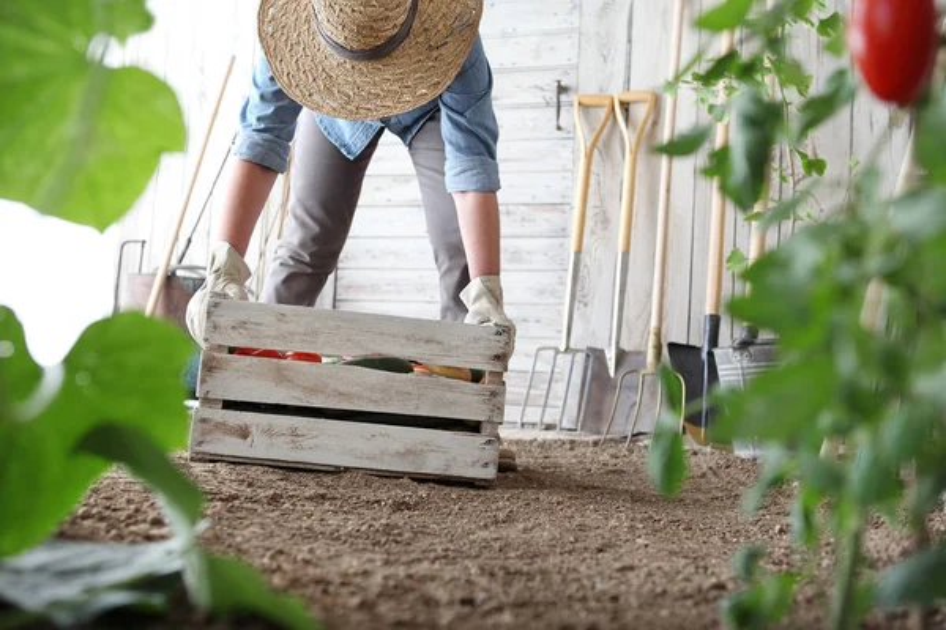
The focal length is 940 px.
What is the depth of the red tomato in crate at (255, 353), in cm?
170.7
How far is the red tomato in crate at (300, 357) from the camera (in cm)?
173.7
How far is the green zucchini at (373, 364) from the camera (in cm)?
171.2
